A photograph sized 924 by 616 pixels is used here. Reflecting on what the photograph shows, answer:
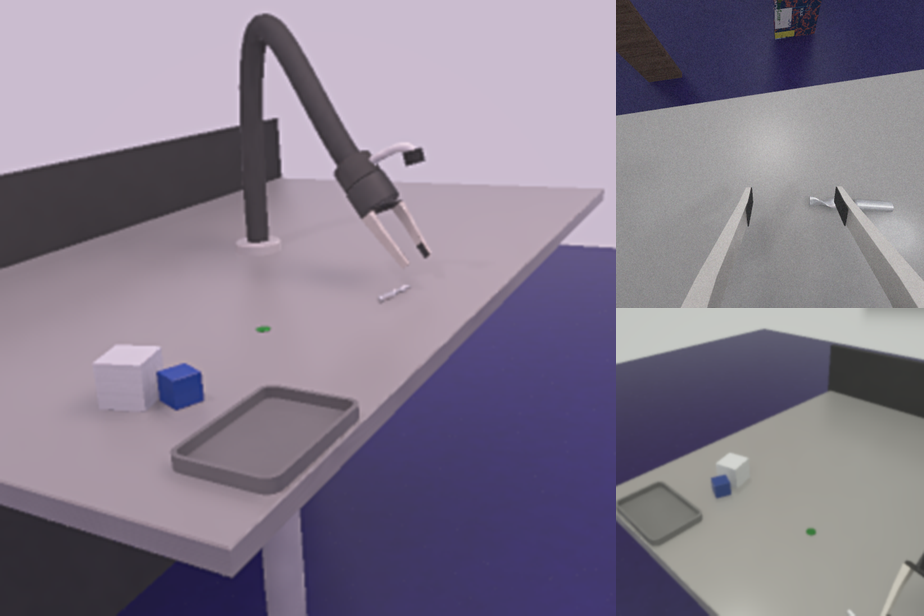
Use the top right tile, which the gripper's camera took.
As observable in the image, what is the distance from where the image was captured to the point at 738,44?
1.403 metres

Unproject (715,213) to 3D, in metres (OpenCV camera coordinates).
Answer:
(-0.055, 0.060, 0.189)

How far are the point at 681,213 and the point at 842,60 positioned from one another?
58.65 inches

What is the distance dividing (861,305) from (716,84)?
139.0cm

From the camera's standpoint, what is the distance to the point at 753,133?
210mm

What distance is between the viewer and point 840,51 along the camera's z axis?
4.430 feet

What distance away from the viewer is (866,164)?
19.6 centimetres

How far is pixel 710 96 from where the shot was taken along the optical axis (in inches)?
50.92

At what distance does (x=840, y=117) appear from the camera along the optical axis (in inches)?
8.32

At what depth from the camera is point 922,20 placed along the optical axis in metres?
1.397

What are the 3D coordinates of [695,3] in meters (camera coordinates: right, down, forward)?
(-0.600, -1.230, 1.527)

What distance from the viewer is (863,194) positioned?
188 millimetres

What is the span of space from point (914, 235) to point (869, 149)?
0.093 meters

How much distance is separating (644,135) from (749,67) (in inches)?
50.49

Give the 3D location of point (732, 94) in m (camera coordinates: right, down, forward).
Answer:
(-0.257, -0.411, 1.291)

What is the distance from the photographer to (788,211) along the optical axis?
18.7cm
